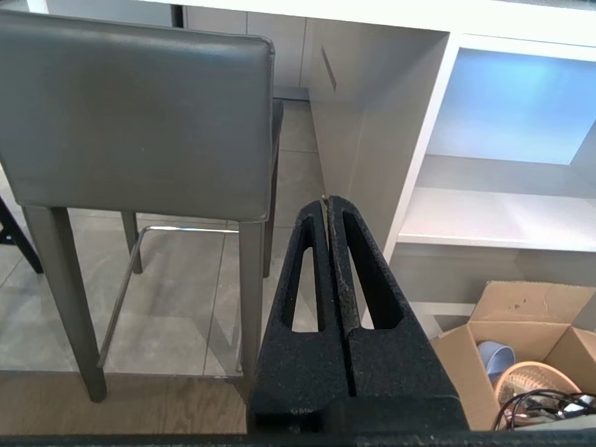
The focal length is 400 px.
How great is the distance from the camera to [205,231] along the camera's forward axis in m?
1.438

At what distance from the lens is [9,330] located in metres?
1.044

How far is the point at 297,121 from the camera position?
2250 mm

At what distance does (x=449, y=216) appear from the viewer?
816 millimetres

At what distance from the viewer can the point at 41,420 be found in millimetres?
876

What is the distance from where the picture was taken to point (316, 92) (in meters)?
2.031

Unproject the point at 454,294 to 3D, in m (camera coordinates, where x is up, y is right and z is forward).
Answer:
(-0.205, 0.453, 1.155)

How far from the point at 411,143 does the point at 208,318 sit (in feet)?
2.544

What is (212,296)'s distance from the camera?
47.60 inches

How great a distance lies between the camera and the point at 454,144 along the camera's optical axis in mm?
1028

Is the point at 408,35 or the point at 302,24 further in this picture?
the point at 302,24

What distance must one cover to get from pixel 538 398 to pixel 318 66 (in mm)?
1684

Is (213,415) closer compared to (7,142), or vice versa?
(7,142)

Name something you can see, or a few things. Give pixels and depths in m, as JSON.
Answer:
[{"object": "grey stool", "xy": [126, 117], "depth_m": 0.525}]

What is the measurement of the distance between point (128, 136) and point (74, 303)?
38.9cm

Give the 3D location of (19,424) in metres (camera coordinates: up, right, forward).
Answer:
(-0.445, -0.614, 0.862)

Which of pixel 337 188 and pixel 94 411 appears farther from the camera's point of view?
pixel 337 188

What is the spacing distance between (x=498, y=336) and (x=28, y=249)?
1.292 meters
